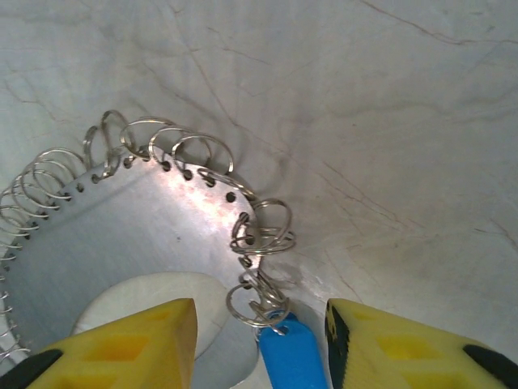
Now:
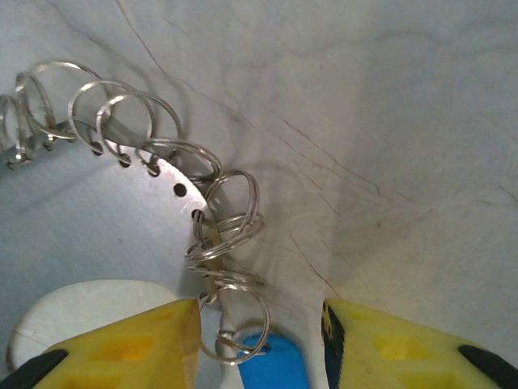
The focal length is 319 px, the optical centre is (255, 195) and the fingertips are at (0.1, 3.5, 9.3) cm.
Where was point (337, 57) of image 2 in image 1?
[366, 118]
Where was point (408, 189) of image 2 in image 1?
[419, 217]
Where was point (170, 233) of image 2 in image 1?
[220, 232]
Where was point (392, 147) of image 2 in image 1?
[407, 185]
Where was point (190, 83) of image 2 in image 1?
[252, 131]
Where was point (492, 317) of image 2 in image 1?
[488, 323]
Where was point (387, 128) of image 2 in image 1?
[403, 171]
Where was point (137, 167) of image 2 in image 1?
[197, 180]
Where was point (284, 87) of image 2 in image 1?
[325, 138]
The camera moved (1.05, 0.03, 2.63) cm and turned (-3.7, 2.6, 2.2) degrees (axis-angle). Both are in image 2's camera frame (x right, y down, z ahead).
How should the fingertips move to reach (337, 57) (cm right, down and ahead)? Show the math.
In image 1: (366, 118)
Lens distortion: small
Without the rotation = (366, 118) rotated by (3.7, -2.6, -2.2) degrees = (348, 93)
Shift in y = 93 - 57 = 36 px
Pixels from centre = 93 - 195 = -102 px
Depth = (focal length * move down - pixels from centre * move ahead) / shift = (319 * 0.03 - (-102) * 2.63) / 36 = (9.57 - (-268.26)) / 36 = 277.83 / 36 = 7.7 cm
Right of the camera = (x - centre x) * depth / focal length = (337 - 255) * 7.7 / 319 = 2.0 cm
Down from the camera = (y - centre y) * depth / focal length = (57 - 195) * 7.7 / 319 = -3.3 cm
From the fingertips = (right, down, depth) - fingertips = (2.0, -3.3, 7.7) - (0.1, 3.5, 9.3) = (1.9, -6.8, -1.6) cm
Would the fingertips close on that exact spot? no
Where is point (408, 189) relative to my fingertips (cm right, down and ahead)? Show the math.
In image 1: (419, 217)
Lens distortion: small
Without the rotation = (419, 217) rotated by (3.7, -2.6, -2.2) degrees = (401, 190)
Shift in x = 401 - 408 = -7 px, too small to triangulate
Estimated depth ~ 8.0 cm
Right of the camera = (x - centre x) * depth / focal length = (408 - 255) * 8.0 / 319 = 3.8 cm
Down from the camera = (y - centre y) * depth / focal length = (189 - 195) * 8.0 / 319 = -0.2 cm
From the fingertips = (right, down, depth) - fingertips = (3.8, -0.2, 8.0) - (0.1, 3.5, 9.3) = (3.7, -3.7, -1.3) cm
Would the fingertips close on that exact spot? no
